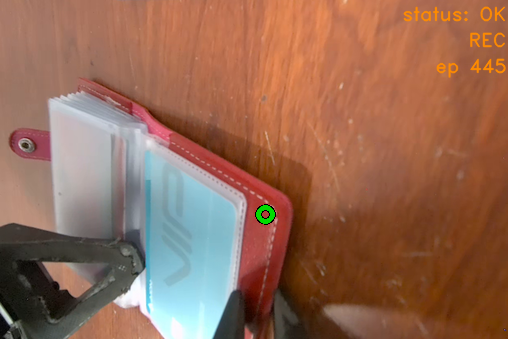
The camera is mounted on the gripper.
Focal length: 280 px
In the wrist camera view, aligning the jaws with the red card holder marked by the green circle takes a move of zero centimetres to the right and three centimetres up.
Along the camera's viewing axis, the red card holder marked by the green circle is eight centimetres out.
